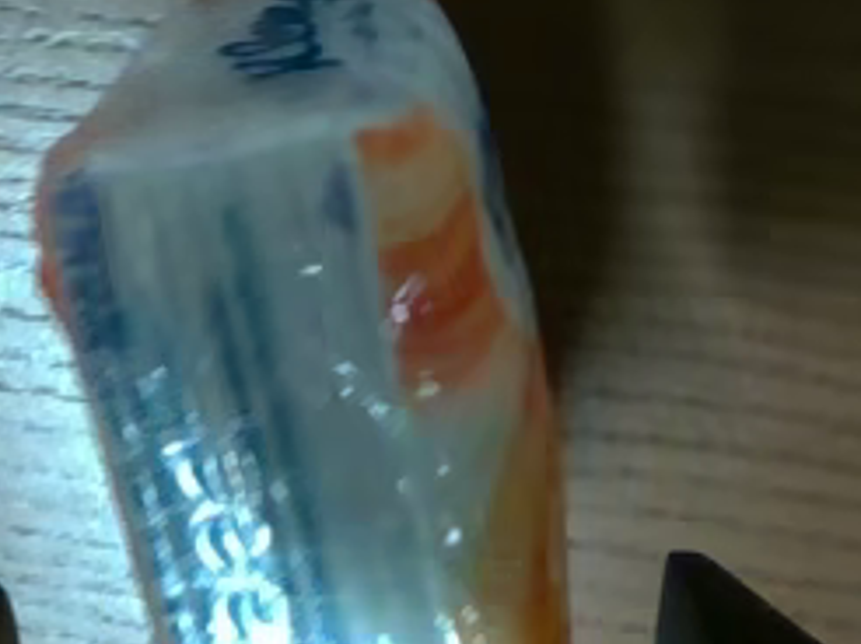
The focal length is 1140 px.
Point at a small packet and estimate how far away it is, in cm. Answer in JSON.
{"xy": [278, 243], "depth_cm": 7.1}
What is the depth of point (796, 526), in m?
0.13
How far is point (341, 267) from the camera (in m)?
0.07
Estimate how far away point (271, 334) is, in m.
0.07
